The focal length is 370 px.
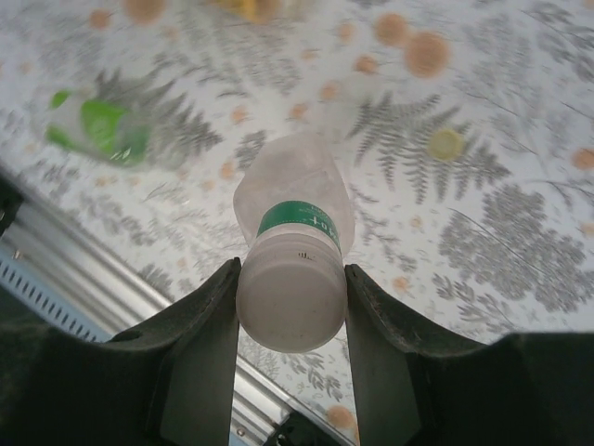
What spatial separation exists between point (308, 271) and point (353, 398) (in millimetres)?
346

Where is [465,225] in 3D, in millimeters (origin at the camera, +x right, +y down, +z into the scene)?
(165, 4, 361)

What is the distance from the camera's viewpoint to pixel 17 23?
403 millimetres

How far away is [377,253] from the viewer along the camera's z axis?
0.380m

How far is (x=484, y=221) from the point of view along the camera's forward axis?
14.07 inches

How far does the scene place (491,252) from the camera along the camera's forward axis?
0.361m

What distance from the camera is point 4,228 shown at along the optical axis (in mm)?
445

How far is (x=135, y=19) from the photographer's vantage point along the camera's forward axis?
14.97 inches

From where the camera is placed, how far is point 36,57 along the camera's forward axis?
1.330ft

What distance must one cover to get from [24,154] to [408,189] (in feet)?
1.451

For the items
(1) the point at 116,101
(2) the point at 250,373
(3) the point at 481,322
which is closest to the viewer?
(3) the point at 481,322

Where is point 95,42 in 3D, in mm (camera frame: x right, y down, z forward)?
(-221, -194, 392)

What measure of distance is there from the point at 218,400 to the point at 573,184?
377mm

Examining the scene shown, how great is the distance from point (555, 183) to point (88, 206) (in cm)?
49.7

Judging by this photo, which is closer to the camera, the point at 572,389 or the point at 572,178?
the point at 572,389

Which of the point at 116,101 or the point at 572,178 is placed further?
the point at 116,101

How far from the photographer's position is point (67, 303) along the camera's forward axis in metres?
0.453
